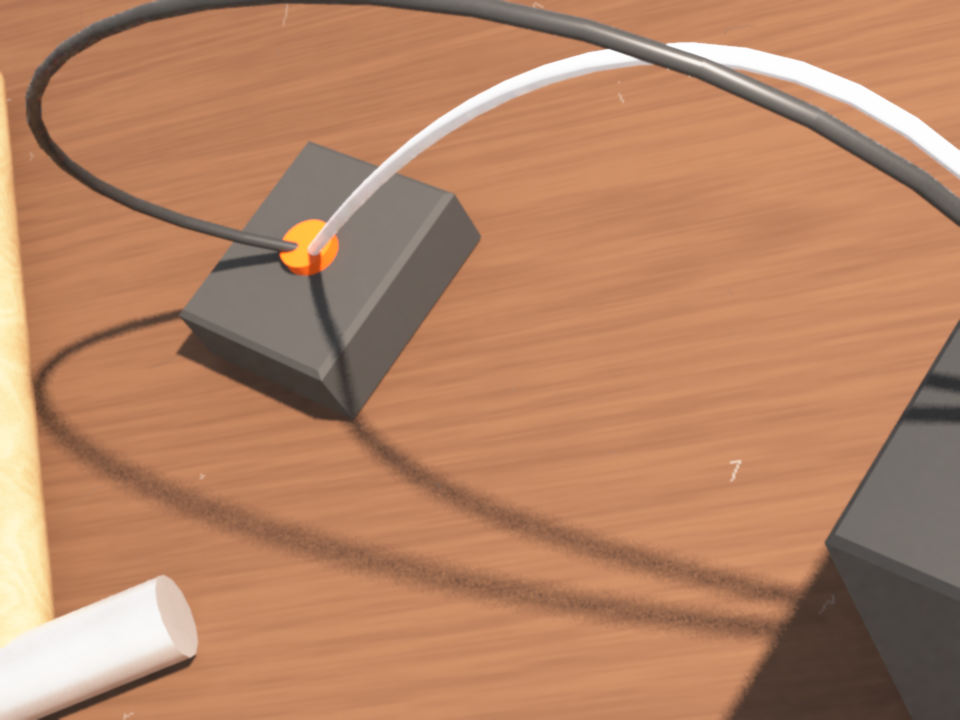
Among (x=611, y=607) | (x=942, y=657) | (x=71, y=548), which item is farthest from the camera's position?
(x=71, y=548)

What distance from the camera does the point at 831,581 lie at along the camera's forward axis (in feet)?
1.81

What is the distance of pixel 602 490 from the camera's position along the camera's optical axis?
0.59 metres

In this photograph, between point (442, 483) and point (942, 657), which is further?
point (442, 483)

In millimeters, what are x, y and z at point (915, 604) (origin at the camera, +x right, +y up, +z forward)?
(93, -52, 424)

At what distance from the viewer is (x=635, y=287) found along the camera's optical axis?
2.067ft

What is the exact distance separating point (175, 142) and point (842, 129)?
1.415 feet

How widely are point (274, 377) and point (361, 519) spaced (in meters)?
0.06

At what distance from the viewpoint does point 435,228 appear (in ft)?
2.10

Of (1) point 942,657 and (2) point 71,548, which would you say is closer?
(1) point 942,657

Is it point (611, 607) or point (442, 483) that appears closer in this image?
point (611, 607)

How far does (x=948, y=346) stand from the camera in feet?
1.43

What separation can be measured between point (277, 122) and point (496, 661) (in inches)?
9.67

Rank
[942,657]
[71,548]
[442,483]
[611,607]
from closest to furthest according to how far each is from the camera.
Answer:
[942,657]
[611,607]
[442,483]
[71,548]

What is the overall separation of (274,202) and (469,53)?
0.319 ft

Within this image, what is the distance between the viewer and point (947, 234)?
1.961ft

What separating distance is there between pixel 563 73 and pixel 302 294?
248 millimetres

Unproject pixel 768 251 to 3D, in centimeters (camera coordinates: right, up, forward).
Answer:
(9.0, 3.4, 61.9)

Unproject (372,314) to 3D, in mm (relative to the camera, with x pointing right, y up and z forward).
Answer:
(-34, 14, 631)

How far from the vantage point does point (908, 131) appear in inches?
14.43

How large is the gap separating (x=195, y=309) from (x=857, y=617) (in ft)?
0.80

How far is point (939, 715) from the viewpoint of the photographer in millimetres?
484

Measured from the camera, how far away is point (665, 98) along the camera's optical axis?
66.8cm
